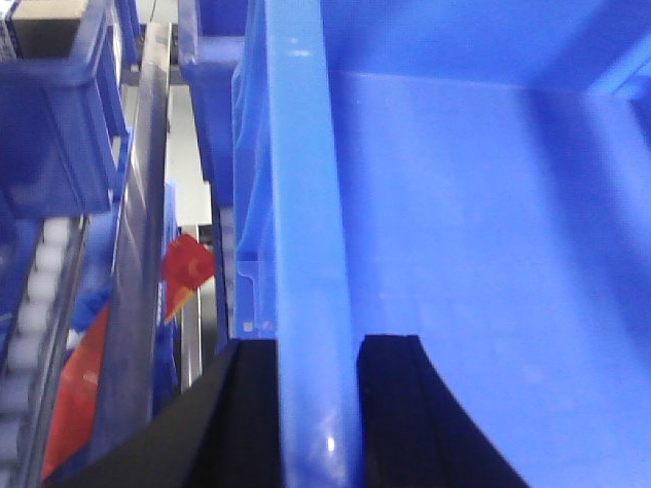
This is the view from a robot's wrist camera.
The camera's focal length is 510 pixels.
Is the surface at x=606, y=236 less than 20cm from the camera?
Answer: no
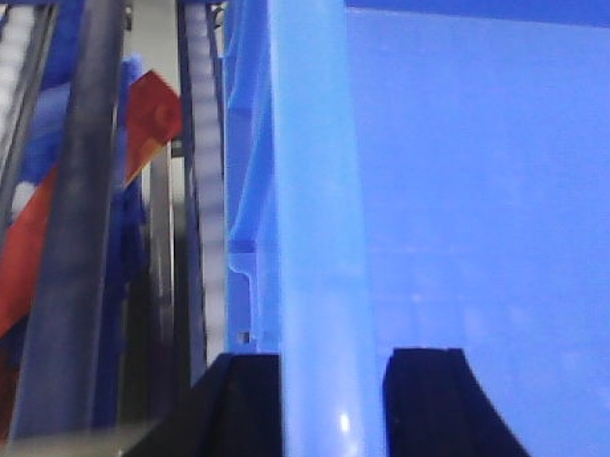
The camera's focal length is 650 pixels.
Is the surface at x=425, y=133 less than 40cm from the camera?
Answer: yes
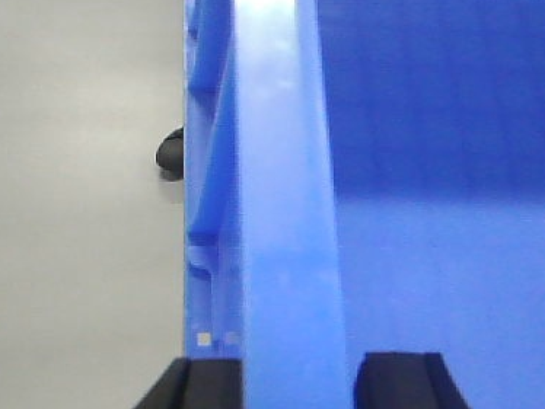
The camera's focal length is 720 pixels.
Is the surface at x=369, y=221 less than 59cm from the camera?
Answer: yes
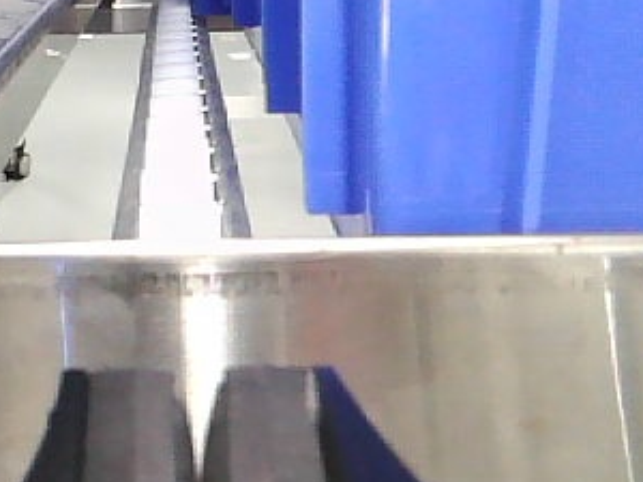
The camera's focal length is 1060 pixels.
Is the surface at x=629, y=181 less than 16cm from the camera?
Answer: no
